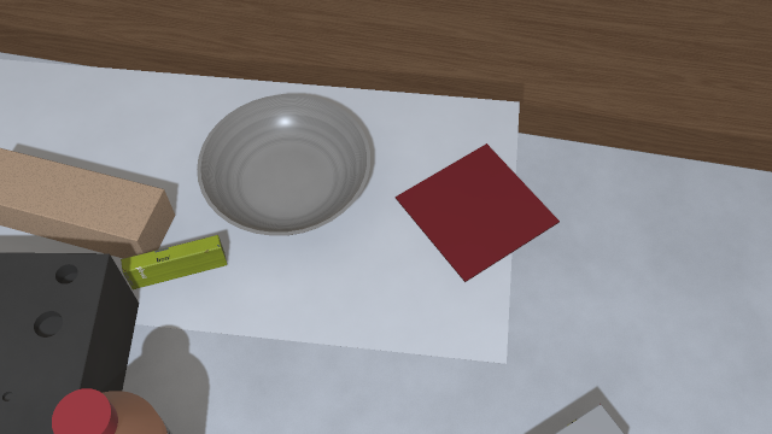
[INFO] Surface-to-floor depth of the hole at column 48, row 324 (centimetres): 0.8
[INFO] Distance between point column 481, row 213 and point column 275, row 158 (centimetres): 17.4
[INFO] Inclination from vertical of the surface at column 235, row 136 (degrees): 45
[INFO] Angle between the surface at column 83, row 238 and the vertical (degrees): 0
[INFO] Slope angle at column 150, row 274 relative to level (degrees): 90
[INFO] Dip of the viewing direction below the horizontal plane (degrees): 58
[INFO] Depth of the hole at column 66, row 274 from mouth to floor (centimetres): 1.2
